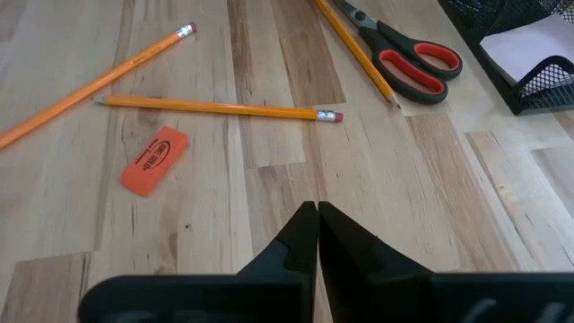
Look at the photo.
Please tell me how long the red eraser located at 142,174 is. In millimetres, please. 49 mm end to end.
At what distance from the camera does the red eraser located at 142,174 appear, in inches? Close to 7.4 in.
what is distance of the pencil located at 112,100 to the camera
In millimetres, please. Close to 214 mm.
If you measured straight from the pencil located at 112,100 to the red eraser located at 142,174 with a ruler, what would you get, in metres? The distance is about 0.069 m.
